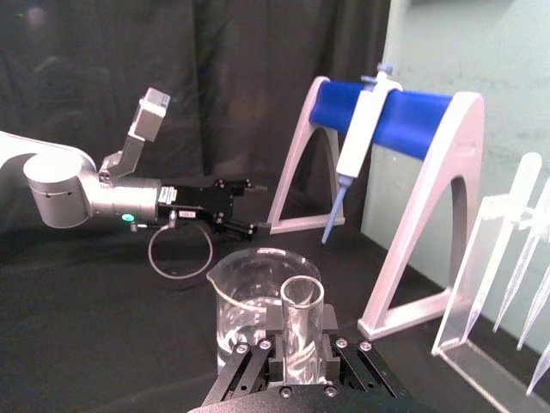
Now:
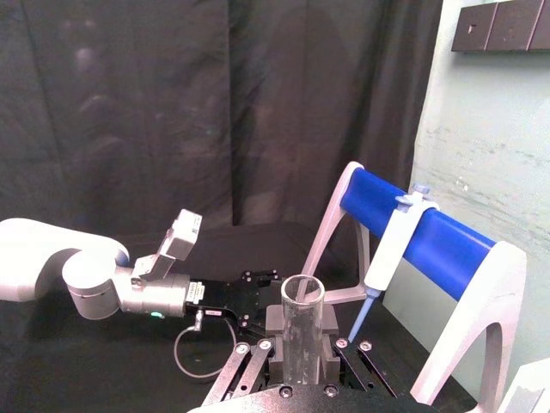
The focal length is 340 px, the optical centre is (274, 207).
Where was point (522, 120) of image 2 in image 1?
[475, 47]
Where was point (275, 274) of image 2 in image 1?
[248, 183]
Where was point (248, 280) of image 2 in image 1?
[222, 186]
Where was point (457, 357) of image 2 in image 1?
[426, 212]
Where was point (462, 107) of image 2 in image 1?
[421, 44]
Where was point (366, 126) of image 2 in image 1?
[331, 70]
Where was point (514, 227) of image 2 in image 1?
hidden
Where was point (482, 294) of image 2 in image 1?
[445, 142]
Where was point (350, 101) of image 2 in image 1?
[314, 45]
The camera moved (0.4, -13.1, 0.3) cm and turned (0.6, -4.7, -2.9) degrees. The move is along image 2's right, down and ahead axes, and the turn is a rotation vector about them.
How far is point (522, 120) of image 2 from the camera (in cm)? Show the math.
Same point in image 1: (475, 47)
Lens distortion: small
Without the rotation = (475, 47) rotated by (-0.6, 4.7, 2.9) degrees = (522, 54)
Disparity in y = 54 - 120 = -66 px
Pixels from centre = 54 - 207 = -153 px
Depth = (focal length * move down - pixels from centre * move ahead) / disparity = (340 * (-13.1) - (-153) * 0.3) / (-66) = (-4454 - (-45.9)) / (-66) = -4408.1 / (-66) = 66.8 cm
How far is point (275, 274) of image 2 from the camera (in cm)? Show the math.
Same point in image 1: (248, 183)
Lens distortion: small
Without the rotation = (248, 183) rotated by (-0.6, 4.7, 2.9) degrees = (277, 186)
Disparity in y = 186 - 274 = -88 px
Pixels from centre = 186 - 207 = -21 px
Depth = (focal length * move down - pixels from centre * move ahead) / disparity = (340 * (-13.1) - (-21) * 0.3) / (-88) = (-4454 - (-6.3)) / (-88) = -4447.7 / (-88) = 50.5 cm
